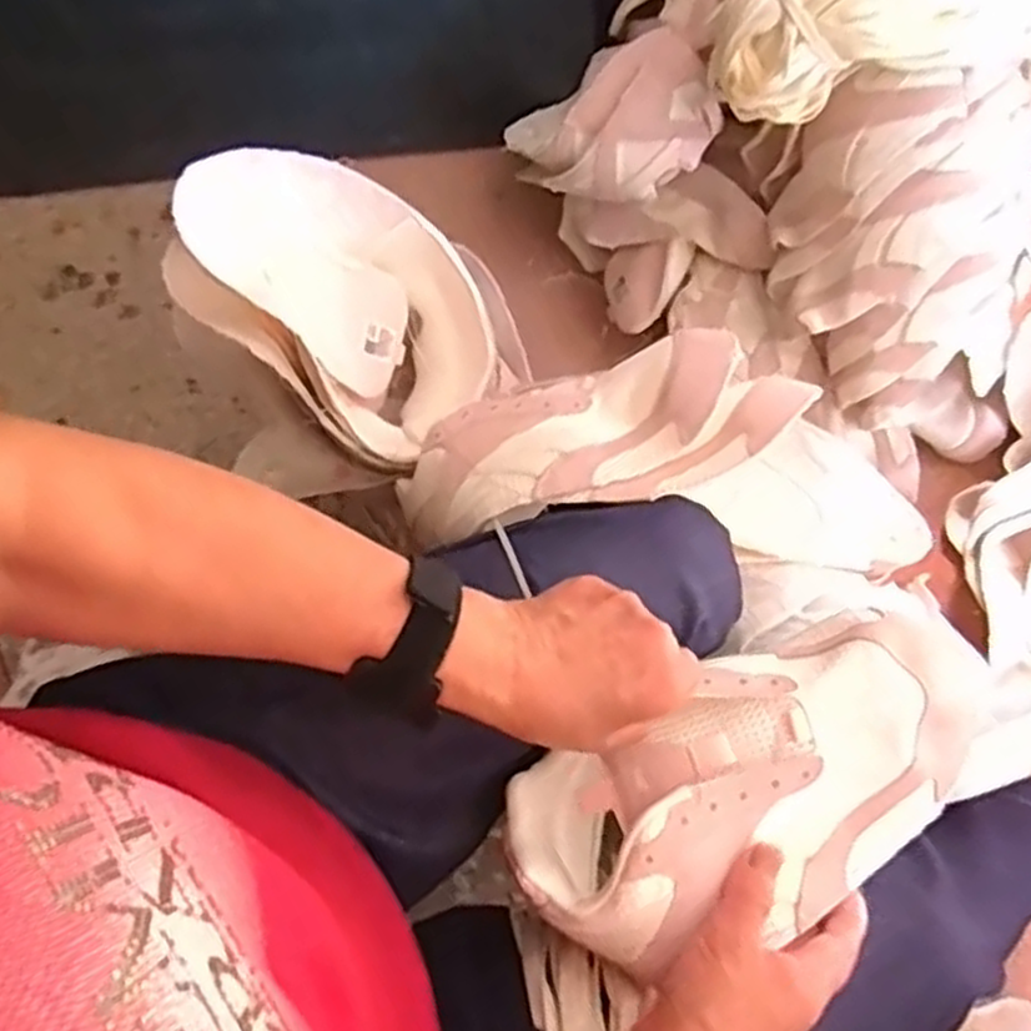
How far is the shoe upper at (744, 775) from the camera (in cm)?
44.8
